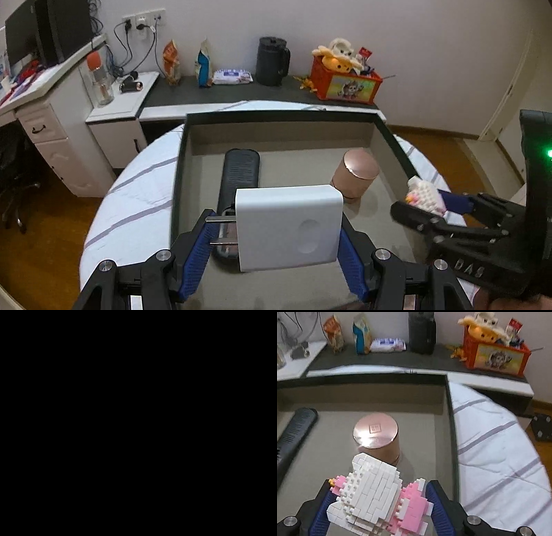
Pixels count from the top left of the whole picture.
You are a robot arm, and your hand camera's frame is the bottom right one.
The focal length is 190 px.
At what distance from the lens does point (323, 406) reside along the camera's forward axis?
27.4 centimetres

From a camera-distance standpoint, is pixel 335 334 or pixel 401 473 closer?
pixel 401 473

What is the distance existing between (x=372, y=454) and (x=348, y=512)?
10.0cm

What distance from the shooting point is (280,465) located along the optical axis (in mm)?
193

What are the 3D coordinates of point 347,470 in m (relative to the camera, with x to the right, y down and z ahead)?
(-0.078, 0.055, 0.210)

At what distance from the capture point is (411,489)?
0.100 m

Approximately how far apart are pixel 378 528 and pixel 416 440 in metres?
0.161

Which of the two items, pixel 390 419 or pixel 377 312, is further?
pixel 377 312

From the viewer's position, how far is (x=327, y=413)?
26.9 centimetres

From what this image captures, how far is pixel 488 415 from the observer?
0.888 feet

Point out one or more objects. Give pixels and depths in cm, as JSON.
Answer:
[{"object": "box", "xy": [450, 441], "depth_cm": 19.6}, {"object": "rose-gold round tin", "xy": [376, 438], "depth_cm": 18.0}, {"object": "white striped cover", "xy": [501, 460], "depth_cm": 22.3}, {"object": "black remote", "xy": [288, 447], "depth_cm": 21.0}]

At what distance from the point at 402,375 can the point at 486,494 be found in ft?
0.589

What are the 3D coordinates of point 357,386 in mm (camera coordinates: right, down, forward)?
(-80, -54, 257)

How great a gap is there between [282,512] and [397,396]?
0.218m

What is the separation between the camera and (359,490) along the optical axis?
0.281ft

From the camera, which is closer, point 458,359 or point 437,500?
point 437,500

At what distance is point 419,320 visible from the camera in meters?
0.815

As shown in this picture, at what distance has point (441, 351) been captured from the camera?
987 mm
